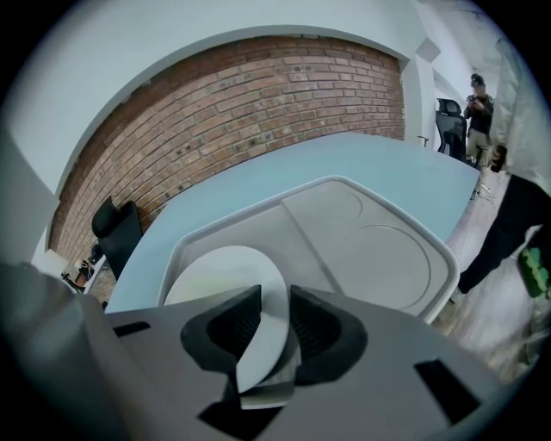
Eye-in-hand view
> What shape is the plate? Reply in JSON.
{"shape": "round"}
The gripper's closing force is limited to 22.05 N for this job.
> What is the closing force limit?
The closing force limit is 22.05 N.
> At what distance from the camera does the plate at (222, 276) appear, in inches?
5.5 inches
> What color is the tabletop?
The tabletop is light blue.
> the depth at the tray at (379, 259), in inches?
4.0 inches
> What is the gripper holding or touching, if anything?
The gripper appears to be holding a white plate between its black fingers.
